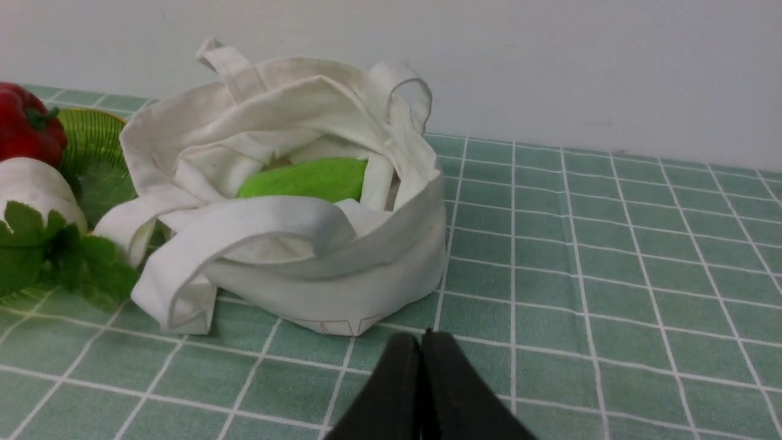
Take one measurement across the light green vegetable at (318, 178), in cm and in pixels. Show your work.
Physical size ≈ 8.6 cm
Edges: (252, 175), (363, 181)
Apparent size = √((363 - 252)² + (181 - 175)²) = 111 px
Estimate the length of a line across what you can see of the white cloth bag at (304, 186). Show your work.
Physical size ≈ 18.7 cm
Edges: (134, 185), (442, 188)
Apparent size = √((442 - 134)² + (188 - 185)²) = 308 px
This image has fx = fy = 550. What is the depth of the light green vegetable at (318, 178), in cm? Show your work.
Distance = focal length × physical size / apparent size = 550 × 8.6 / 111 = 42.6 cm
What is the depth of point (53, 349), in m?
0.316
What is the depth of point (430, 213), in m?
0.348
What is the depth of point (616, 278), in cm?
42.8
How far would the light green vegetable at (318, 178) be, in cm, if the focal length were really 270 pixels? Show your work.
Distance = focal length × physical size / apparent size = 270 × 8.6 / 111 = 20.9 cm
